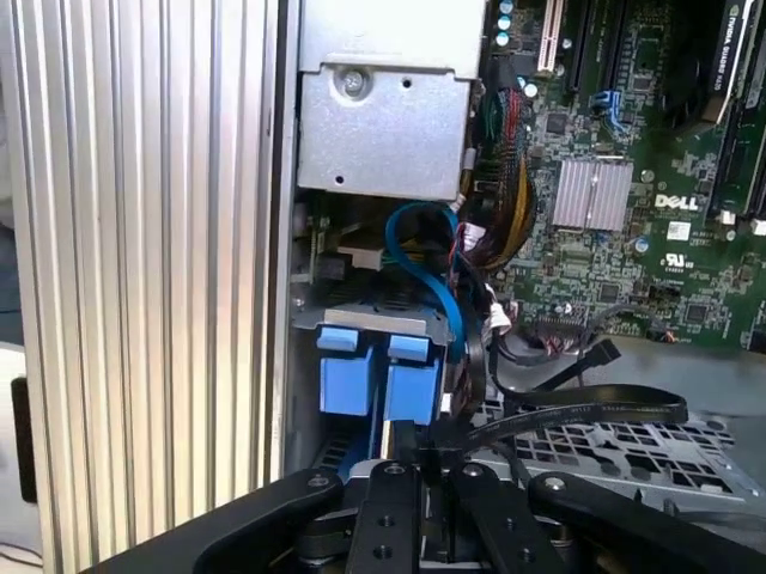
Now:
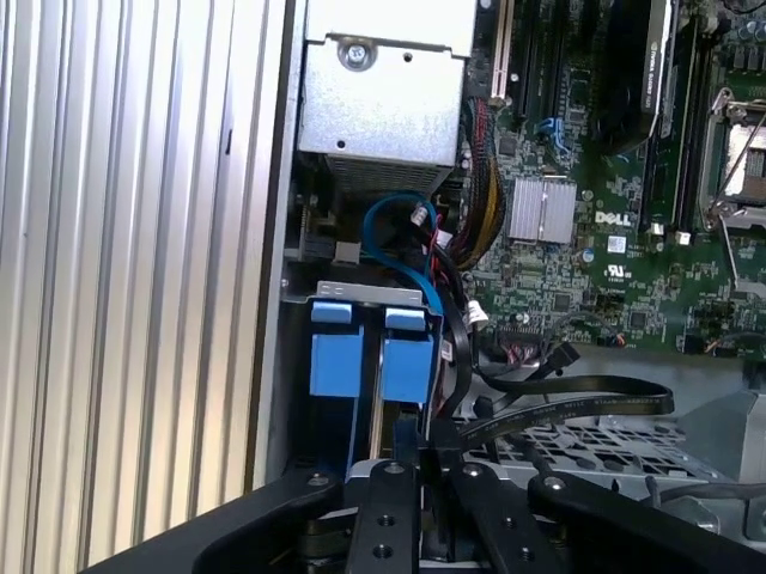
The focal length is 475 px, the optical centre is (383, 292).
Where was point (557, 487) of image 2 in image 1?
on the gripper
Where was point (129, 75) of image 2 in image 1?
[172, 61]
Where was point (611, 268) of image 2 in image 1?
[669, 257]
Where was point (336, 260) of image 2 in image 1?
[356, 267]
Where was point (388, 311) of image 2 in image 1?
[392, 339]
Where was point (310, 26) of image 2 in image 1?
[304, 56]
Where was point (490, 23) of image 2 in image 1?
out of view
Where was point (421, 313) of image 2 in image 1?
[426, 342]
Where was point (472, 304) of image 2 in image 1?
[494, 307]
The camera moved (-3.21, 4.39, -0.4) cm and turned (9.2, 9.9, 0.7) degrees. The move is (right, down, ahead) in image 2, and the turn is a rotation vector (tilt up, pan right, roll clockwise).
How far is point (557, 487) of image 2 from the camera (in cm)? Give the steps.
In image 1: it moves with the camera, so can't triangulate
Depth by eye: about 10.5 cm
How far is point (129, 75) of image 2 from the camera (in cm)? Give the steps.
In image 1: (172, 61)
Lens distortion: small
Corrected for the turn = (172, 61) rotated by (-9.2, -9.9, -0.7) degrees = (80, 135)
Parallax in y = 135 - 75 = 60 px
Pixels from centre = 135 - 292 = -157 px
Depth = (focal length * move down - pixels from centre * move ahead) / parallax = (475 * 4.39 - (-157) * (-0.4)) / 60 = (2085.25 - 62.8) / 60 = 2022.45 / 60 = 33.7 cm
